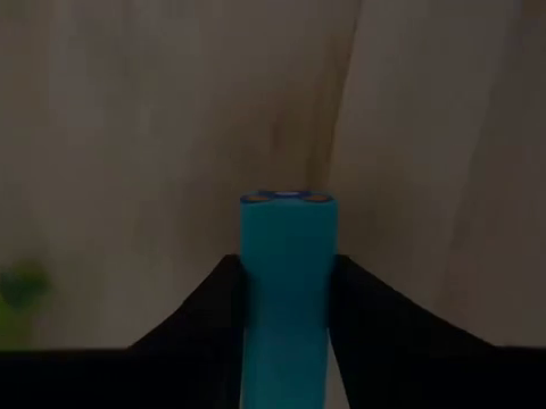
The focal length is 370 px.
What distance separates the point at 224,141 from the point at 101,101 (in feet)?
0.142

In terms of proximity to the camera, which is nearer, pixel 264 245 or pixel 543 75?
pixel 264 245

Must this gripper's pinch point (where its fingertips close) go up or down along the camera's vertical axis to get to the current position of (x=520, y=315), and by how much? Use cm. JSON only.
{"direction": "down", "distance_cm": 2.2}

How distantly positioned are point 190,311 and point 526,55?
0.439 ft

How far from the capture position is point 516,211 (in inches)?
5.37

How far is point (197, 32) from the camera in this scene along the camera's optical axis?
118 mm

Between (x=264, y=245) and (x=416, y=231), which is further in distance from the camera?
(x=416, y=231)

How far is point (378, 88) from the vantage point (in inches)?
4.92

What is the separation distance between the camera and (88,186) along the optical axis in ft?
0.412

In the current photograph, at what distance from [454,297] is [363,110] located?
7.8 cm

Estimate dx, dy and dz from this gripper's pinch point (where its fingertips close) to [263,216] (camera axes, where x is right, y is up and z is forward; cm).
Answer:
(-0.6, 1.7, -2.0)

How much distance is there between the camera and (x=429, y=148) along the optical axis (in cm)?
13.0

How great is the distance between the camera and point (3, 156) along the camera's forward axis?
0.122 metres

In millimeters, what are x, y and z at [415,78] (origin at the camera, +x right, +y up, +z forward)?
(47, 42, 125)

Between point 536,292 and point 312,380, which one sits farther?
point 536,292

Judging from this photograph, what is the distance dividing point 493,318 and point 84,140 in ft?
0.538

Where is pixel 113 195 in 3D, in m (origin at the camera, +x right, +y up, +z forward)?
(-0.056, 0.003, 0.127)

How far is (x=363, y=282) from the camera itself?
0.277 ft

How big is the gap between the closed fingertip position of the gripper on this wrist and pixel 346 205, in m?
0.037

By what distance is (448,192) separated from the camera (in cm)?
13.4

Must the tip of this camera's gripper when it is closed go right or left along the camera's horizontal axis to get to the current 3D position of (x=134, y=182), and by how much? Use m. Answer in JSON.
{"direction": "left", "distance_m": 0.052}

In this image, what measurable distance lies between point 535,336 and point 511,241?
42mm

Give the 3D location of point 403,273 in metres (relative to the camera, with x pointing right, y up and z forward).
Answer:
(0.048, -0.025, 0.139)

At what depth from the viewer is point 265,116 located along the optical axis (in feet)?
0.409

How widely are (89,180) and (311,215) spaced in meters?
0.082
